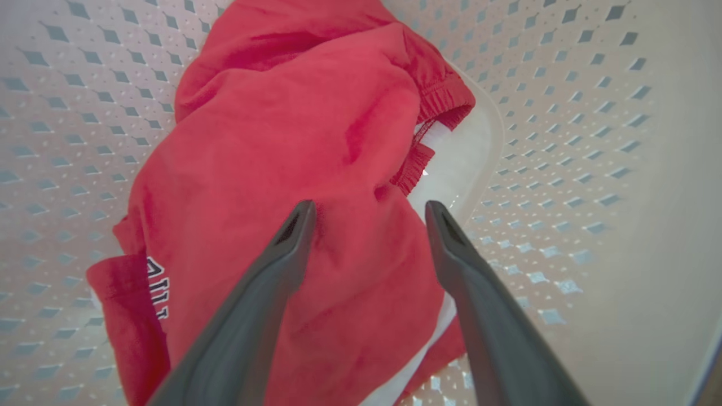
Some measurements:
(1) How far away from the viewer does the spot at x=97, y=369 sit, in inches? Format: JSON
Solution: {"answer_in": 5.9}
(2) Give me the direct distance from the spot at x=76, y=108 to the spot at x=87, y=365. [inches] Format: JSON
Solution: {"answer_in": 5.7}
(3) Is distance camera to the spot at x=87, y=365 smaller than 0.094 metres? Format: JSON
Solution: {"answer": false}
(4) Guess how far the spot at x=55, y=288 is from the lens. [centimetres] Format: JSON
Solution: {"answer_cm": 14.6}
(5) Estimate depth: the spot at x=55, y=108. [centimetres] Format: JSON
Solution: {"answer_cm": 10.6}
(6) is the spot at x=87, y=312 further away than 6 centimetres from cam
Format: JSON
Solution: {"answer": true}
